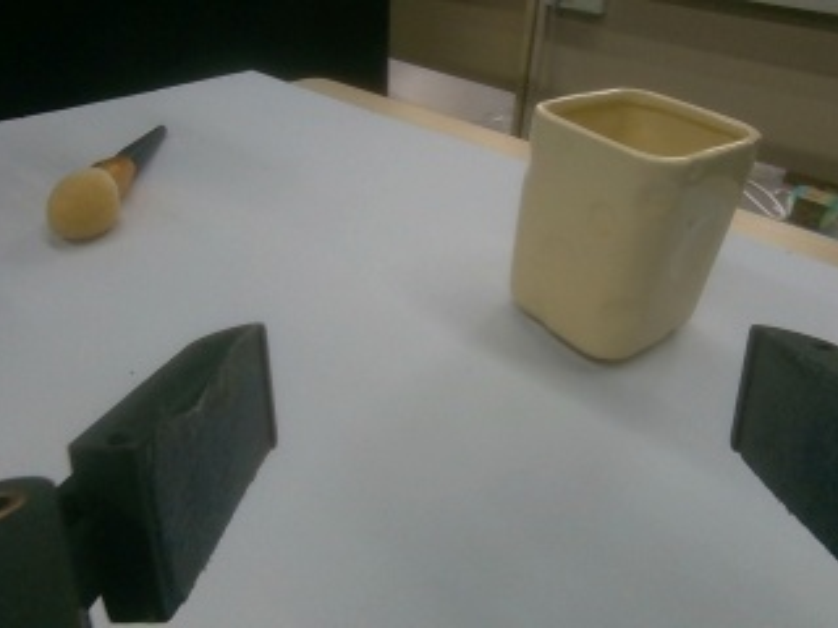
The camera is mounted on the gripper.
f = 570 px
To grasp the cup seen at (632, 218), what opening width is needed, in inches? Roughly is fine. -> 4 inches
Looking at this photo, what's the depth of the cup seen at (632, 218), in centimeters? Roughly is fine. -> 23 centimeters
